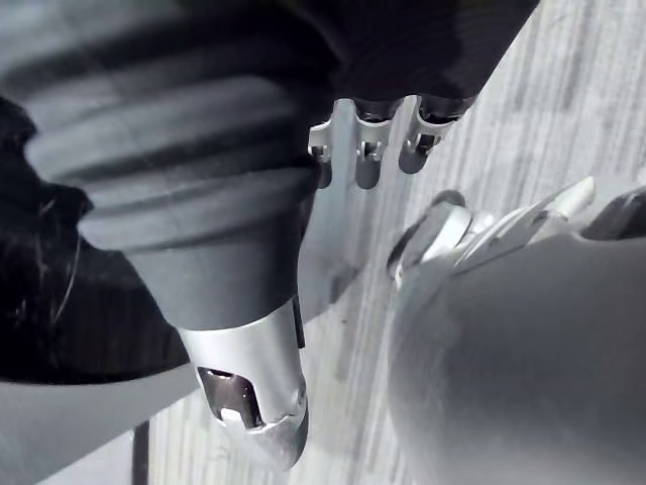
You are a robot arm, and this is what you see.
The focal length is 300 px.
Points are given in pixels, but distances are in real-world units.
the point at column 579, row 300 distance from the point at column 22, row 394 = 0.291 m
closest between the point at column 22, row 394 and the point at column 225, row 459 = The point at column 22, row 394
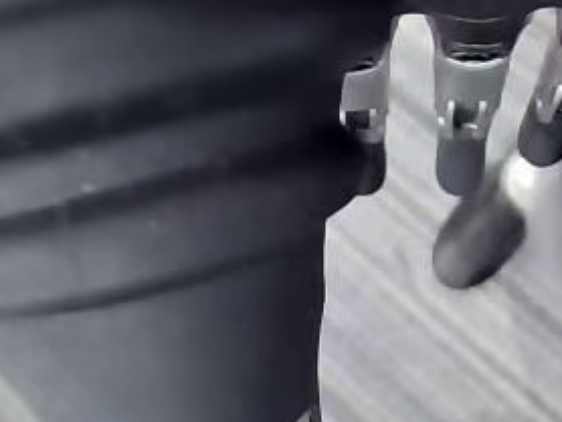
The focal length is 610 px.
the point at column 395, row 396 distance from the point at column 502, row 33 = 0.533 m
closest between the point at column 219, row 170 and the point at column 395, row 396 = The point at column 219, row 170
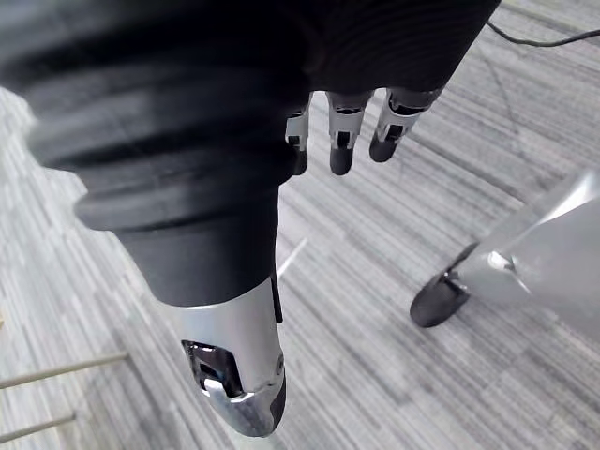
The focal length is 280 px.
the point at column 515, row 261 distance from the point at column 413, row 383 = 0.373 m
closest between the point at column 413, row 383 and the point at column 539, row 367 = The point at column 539, row 367
